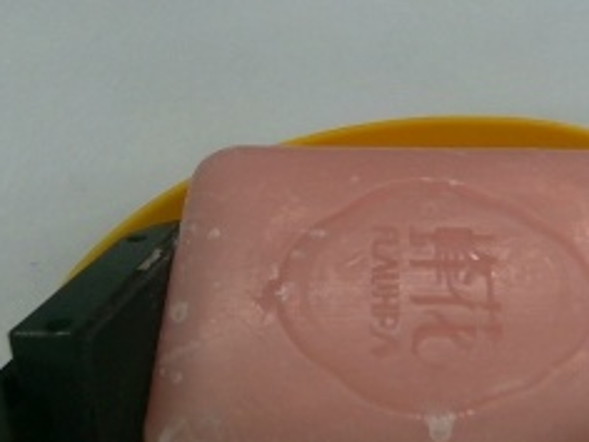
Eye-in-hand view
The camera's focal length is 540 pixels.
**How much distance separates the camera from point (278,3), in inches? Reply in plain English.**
The distance between the lens and point (278,3) is 7.6 in.

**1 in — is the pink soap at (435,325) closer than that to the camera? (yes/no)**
No

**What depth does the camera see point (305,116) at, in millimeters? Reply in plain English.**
From the viewpoint of this photo, point (305,116) is 173 mm away.

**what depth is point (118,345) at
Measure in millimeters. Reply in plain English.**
Relative to the camera, point (118,345) sits at a depth of 70 mm.

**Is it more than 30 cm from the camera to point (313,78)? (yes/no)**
No

